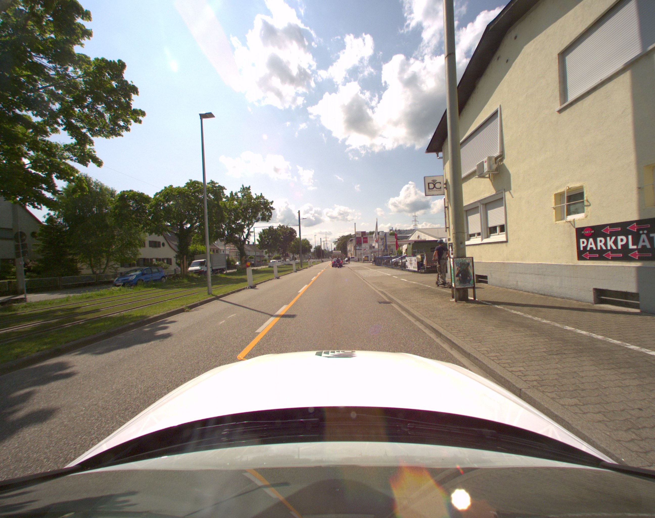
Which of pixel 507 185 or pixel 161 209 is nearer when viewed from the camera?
pixel 507 185

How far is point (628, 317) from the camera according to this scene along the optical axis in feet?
15.1

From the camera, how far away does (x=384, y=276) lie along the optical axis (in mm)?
17548

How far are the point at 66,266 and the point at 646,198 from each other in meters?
34.0

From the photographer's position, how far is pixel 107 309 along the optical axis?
9294 mm

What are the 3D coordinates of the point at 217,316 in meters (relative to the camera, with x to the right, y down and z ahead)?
(-3.32, 1.68, 7.10)

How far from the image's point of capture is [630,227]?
4.99m

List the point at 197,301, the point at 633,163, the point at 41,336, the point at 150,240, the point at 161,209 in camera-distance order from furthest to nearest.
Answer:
the point at 150,240 → the point at 161,209 → the point at 197,301 → the point at 41,336 → the point at 633,163

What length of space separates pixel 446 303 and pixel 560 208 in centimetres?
396

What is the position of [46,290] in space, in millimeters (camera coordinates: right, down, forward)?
(-22654, 2616, 19469)

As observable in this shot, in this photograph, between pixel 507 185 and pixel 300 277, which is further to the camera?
pixel 300 277

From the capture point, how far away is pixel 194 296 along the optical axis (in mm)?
11001

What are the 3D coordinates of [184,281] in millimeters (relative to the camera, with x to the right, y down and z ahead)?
(-12916, 2064, 21378)

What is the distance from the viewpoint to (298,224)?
43.4 meters

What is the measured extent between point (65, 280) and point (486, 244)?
31319 mm

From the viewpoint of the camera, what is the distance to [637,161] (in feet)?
15.9

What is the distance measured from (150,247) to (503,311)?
1825 inches

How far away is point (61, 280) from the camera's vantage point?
20534 millimetres

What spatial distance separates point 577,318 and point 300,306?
649 cm

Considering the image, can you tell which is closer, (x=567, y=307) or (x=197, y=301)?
(x=567, y=307)

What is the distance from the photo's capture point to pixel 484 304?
21.1 feet

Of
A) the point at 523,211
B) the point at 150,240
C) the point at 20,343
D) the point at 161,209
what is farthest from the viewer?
the point at 150,240

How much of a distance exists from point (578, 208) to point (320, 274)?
60.4 ft
